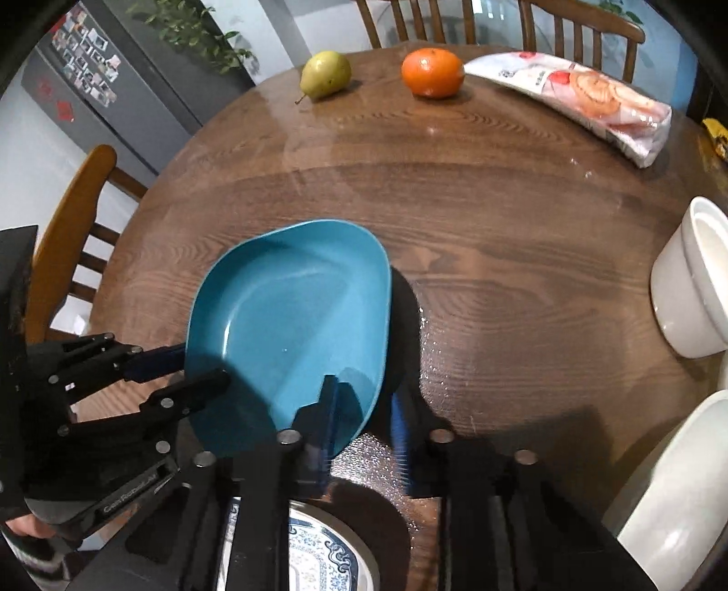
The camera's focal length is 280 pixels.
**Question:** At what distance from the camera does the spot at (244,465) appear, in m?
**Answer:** Roughly 0.066 metres.

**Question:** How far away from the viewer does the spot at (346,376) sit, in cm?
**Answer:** 13.7 centimetres.

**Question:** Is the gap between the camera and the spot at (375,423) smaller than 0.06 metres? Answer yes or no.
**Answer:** No.

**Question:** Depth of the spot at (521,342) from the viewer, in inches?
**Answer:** That's 4.9 inches.

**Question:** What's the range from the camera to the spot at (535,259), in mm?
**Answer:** Roughly 135 millimetres.

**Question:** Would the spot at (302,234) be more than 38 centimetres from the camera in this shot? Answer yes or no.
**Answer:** No.

